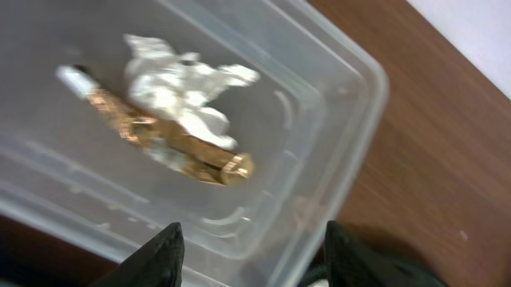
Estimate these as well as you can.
Q: Robot self-check: advance 60 mm in gripper direction; still short of the brown-and-gold wrapper located at (172, 145)?
A: yes
Q: Give me the in-plane correction for aiming the gripper at the crumpled white tissue located at (185, 83). [millimeters]
A: 56 left; 25 up
Q: In this wrist-cam shot, is the brown-and-gold wrapper located at (172, 145) right of the fingers?
A: no
